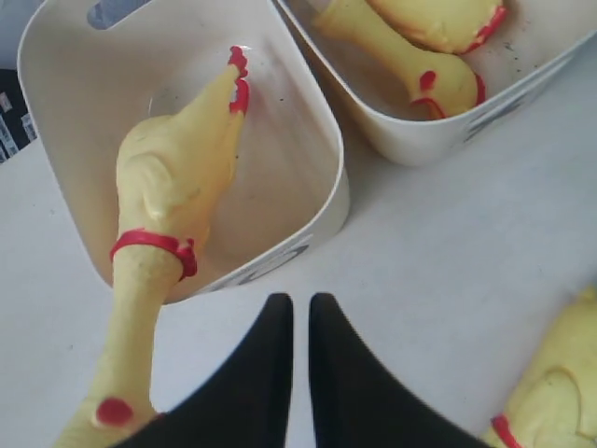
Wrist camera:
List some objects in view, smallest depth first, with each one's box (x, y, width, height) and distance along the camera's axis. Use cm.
1. yellow rubber chicken: [53, 47, 196, 401]; 27.6 cm
2. yellow rubber chicken: [483, 287, 114, 161]; 28.2 cm
3. yellow rubber chicken: [368, 0, 139, 53]; 35.7 cm
4. yellow rubber chicken: [313, 0, 172, 119]; 36.2 cm
5. white plastic bin: [20, 0, 329, 301]; 36.7 cm
6. white plastic bin: [273, 0, 324, 165]; 37.2 cm

